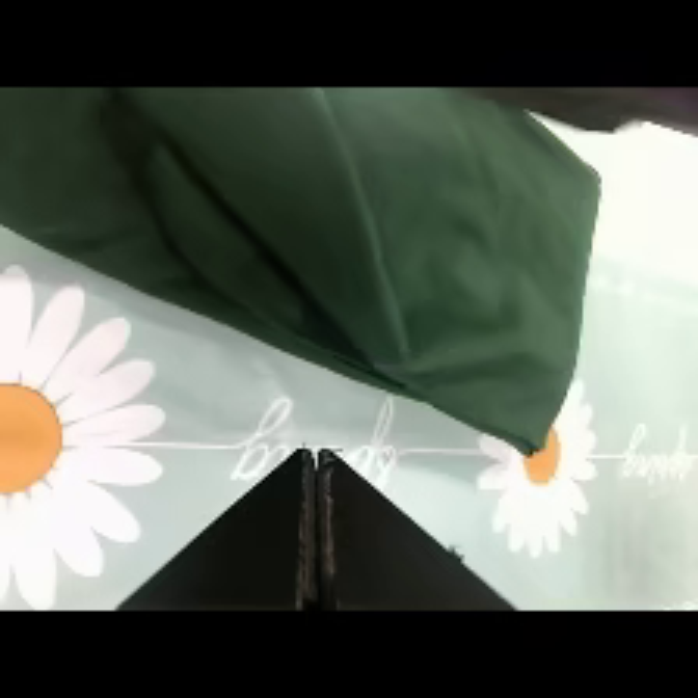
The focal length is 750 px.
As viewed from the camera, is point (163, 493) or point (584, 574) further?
point (584, 574)

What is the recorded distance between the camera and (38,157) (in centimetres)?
26.6

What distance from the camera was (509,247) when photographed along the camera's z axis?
40.5 cm

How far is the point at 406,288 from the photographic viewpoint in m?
0.36

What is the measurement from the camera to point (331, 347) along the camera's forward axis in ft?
1.13

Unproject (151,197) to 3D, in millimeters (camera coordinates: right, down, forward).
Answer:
(-67, -63, 288)

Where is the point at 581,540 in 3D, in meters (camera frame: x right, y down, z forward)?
(0.165, 0.116, 0.482)

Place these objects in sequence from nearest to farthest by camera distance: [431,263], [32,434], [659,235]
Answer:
[32,434] < [431,263] < [659,235]

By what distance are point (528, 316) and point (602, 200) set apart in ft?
0.49

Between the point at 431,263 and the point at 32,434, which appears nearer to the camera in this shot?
the point at 32,434

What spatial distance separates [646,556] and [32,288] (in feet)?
1.50

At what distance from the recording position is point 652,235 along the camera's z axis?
21.41 inches

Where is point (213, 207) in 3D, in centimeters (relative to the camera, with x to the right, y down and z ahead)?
(-4.5, -6.2, 30.1)

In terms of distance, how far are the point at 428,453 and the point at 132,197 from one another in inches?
7.90

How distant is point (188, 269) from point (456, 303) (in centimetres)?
14.1

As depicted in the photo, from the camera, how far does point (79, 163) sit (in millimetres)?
274

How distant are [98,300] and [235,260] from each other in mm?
59

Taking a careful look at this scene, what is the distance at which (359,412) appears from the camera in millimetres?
364

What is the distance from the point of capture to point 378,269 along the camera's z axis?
342 mm

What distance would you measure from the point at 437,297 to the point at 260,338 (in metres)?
0.10

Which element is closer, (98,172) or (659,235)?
(98,172)

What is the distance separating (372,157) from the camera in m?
0.34

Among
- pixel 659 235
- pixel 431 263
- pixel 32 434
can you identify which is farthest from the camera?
pixel 659 235
